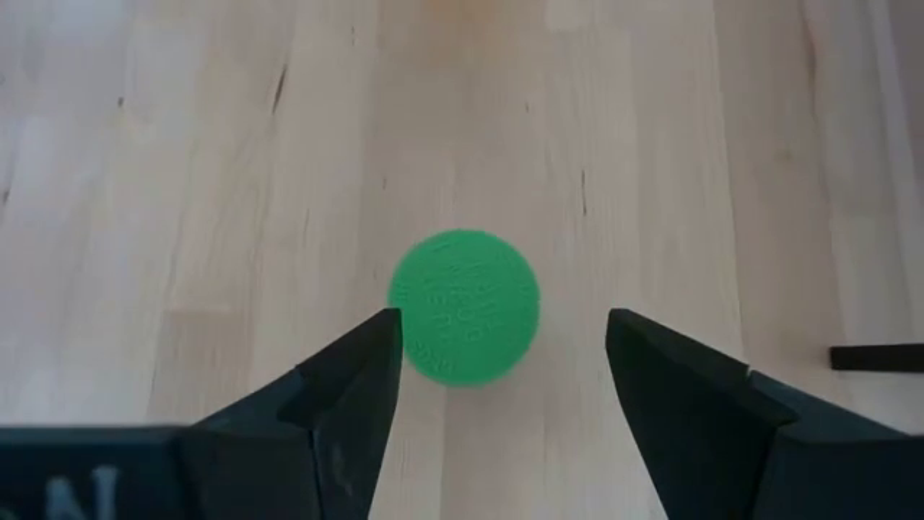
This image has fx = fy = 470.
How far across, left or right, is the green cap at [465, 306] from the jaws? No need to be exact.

Left: 1 cm.

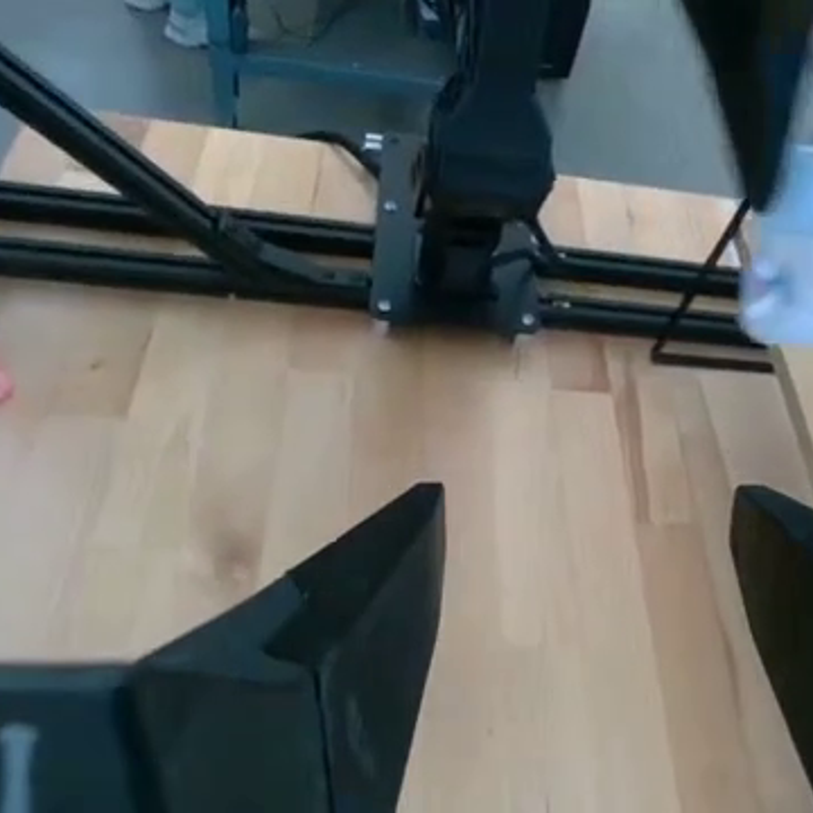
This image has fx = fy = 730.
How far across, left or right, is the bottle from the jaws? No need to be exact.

Right: 7 cm.

